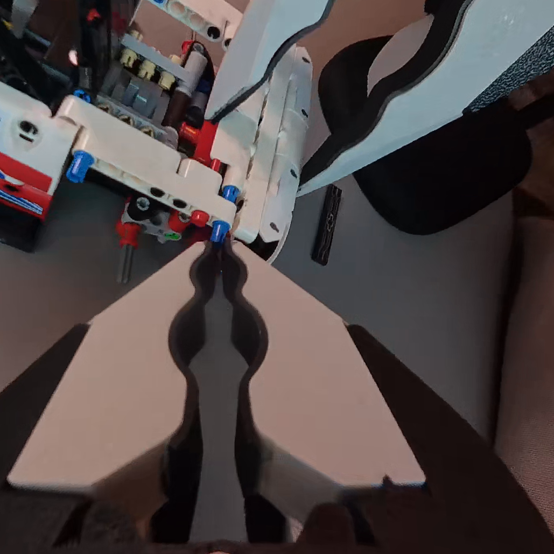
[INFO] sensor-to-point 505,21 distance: 0.140 meters
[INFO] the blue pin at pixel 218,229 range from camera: 0.144 meters
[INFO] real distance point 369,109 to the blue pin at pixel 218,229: 0.069 meters
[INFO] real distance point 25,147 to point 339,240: 0.161 meters
